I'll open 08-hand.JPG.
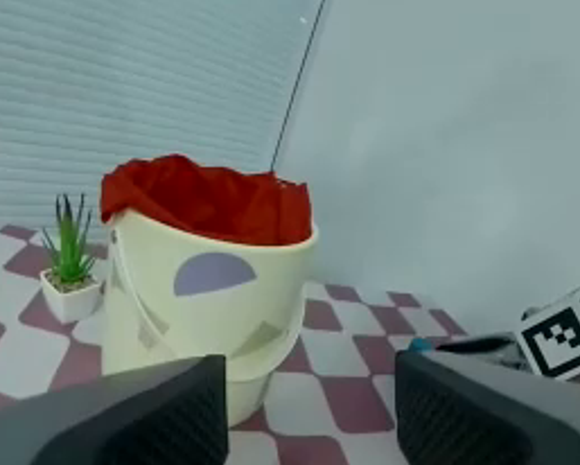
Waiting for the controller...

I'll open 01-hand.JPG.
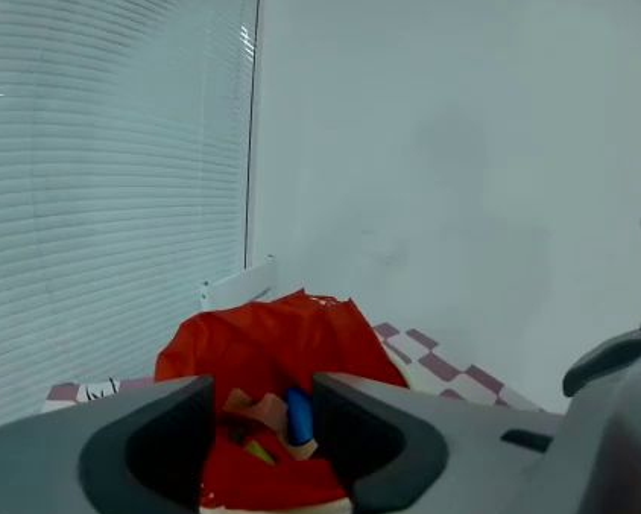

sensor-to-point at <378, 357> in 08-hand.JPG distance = 466 mm.
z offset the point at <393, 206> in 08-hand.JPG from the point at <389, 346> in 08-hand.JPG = 443 mm.
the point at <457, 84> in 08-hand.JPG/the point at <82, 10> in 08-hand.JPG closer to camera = The point at <82, 10> in 08-hand.JPG.
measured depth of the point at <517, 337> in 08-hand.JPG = 273 mm.
